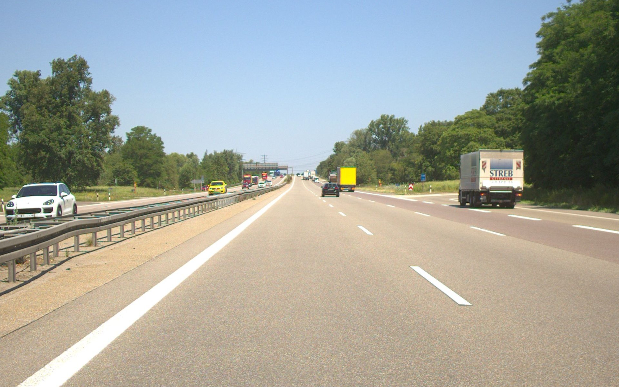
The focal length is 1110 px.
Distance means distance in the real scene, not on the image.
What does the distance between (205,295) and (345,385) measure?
6.60 metres

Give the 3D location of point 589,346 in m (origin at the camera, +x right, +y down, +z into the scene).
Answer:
(2.63, 1.42, 10.39)

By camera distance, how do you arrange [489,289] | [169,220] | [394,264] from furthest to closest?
[169,220] → [394,264] → [489,289]

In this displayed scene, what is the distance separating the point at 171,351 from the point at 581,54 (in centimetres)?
6579

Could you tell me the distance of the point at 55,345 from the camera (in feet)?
33.3

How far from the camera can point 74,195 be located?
143 feet

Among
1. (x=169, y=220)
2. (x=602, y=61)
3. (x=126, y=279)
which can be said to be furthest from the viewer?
(x=602, y=61)

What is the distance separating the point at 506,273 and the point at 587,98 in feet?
193

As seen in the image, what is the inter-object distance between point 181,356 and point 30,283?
7430 mm

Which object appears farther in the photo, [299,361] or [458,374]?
[299,361]

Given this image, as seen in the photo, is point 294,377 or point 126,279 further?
point 126,279

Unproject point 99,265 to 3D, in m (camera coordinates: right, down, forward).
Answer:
(-3.74, 1.28, 19.68)

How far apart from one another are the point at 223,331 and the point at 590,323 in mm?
4019

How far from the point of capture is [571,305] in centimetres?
1388

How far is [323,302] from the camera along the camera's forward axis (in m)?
13.9

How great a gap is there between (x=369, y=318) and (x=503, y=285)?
15.1ft

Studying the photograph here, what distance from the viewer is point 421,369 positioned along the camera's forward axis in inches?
353

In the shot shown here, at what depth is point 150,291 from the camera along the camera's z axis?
15.2m

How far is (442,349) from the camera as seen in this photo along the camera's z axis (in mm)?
10104

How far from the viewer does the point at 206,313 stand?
12.8 m

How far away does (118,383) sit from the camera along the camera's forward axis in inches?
326

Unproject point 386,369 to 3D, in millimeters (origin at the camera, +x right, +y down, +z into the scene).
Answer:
(624, 1419, 9004)
